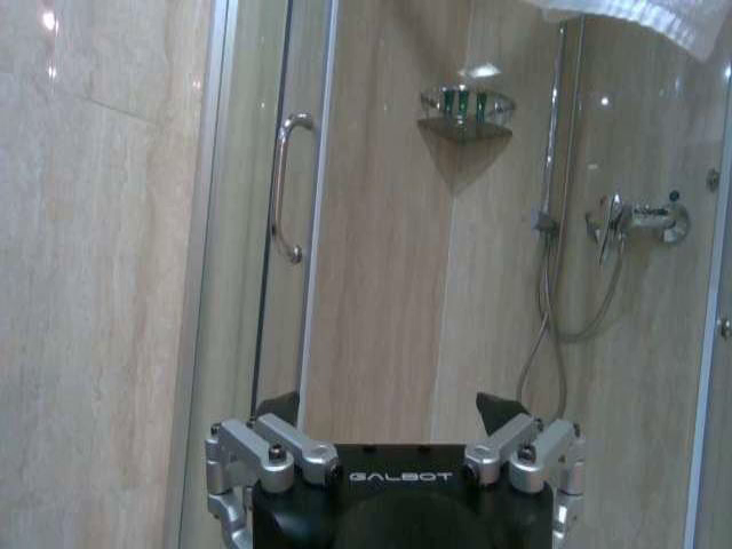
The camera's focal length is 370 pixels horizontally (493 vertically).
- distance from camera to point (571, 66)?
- 102.9 cm.
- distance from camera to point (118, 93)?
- 75.2 cm.
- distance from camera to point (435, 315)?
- 133.2 cm.
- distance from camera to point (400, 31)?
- 117.2 cm.
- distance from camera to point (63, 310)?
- 71.9 cm.
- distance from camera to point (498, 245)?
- 118.9 cm.
